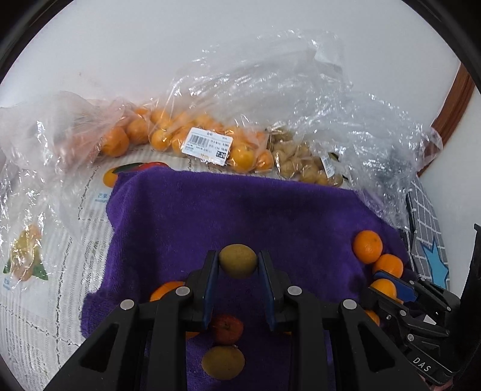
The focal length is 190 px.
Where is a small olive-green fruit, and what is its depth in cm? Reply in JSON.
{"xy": [237, 261], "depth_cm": 11.0}
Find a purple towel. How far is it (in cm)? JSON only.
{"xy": [255, 217], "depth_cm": 18.8}
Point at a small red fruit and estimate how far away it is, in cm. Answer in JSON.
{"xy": [226, 329], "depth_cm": 10.2}
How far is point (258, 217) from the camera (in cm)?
18.9
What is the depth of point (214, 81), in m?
0.212
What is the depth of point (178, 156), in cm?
22.3
